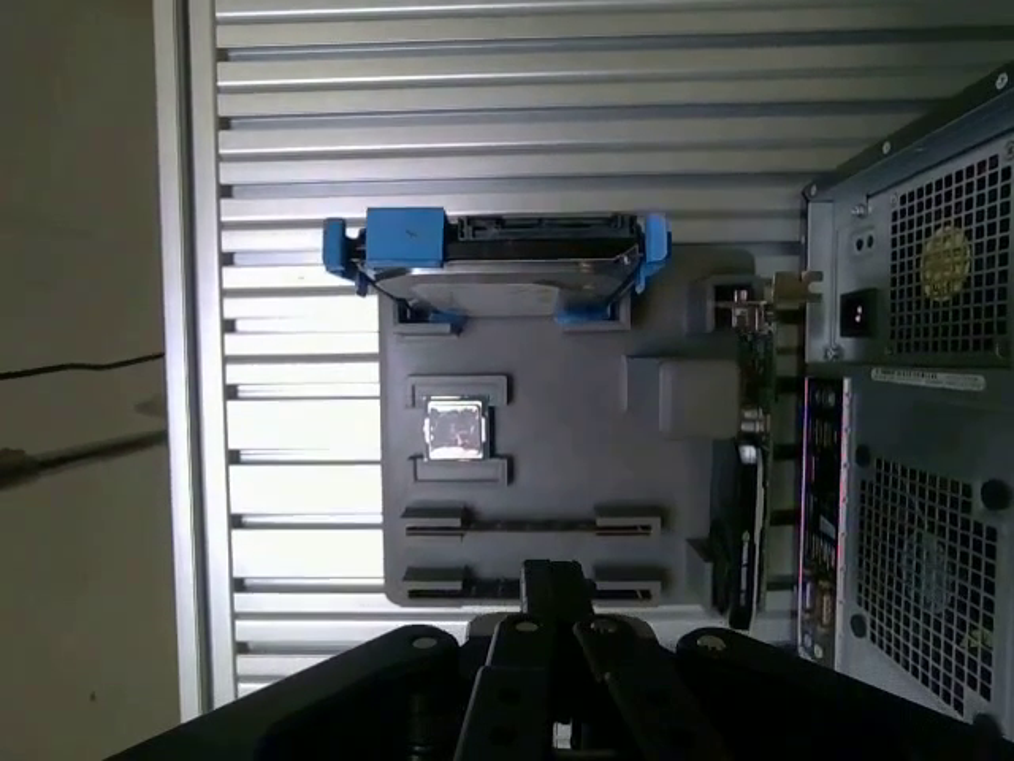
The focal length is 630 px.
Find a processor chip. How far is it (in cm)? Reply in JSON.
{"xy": [455, 424], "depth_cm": 35.2}
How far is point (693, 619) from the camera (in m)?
0.371
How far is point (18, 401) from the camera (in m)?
1.195
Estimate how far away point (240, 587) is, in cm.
38.2
